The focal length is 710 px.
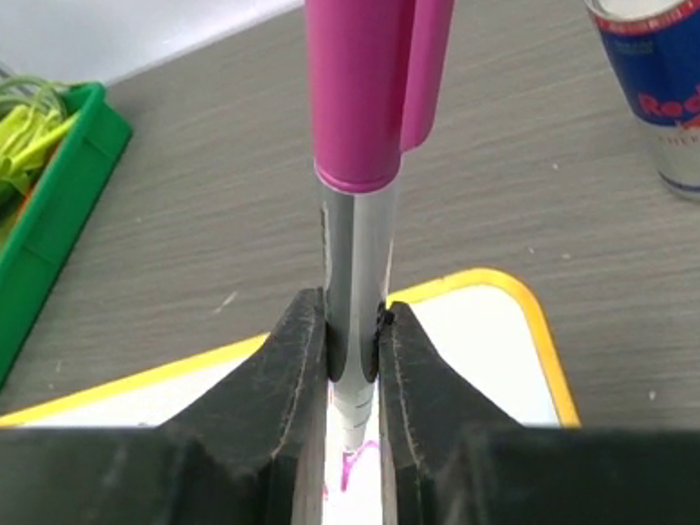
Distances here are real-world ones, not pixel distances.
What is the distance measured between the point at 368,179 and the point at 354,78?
0.016m

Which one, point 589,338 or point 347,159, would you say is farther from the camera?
point 589,338

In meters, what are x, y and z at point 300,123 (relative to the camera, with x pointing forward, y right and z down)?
(0.581, -0.041, -0.115)

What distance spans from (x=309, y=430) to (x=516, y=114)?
400 mm

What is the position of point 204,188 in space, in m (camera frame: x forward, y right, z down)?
(0.613, -0.125, -0.064)

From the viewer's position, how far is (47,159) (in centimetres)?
70.5

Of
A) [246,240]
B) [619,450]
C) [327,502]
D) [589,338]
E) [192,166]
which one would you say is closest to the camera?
[619,450]

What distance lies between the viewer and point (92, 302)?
0.625 m

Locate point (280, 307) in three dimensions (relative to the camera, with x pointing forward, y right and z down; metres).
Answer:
(0.490, -0.047, 0.030)

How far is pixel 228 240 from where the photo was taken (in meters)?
0.558

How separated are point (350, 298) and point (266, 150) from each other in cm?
49.4

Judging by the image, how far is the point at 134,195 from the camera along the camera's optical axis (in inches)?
26.60

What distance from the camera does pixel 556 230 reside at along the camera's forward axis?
0.395 m

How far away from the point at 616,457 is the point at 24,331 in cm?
69.3

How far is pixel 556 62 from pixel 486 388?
0.292 meters

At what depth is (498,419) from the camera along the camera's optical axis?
0.087 metres

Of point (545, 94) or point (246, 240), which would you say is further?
point (246, 240)

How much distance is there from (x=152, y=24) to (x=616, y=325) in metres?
0.641

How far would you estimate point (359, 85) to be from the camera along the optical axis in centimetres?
7.0

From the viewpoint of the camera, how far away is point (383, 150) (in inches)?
3.12

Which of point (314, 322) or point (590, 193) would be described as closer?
point (314, 322)

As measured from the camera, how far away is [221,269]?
546 millimetres

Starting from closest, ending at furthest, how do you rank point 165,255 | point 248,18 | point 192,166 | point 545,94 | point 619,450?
point 619,450
point 545,94
point 165,255
point 192,166
point 248,18
